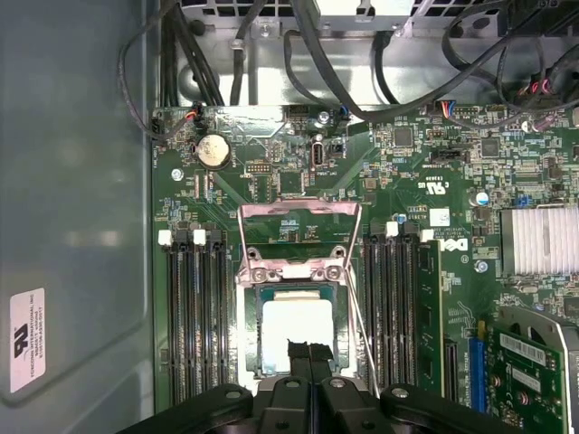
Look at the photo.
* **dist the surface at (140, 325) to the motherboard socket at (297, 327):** 9.4 cm
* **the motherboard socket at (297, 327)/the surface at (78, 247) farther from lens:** The motherboard socket at (297, 327)
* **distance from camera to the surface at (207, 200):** 23.1 cm
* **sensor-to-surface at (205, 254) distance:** 22.5 cm
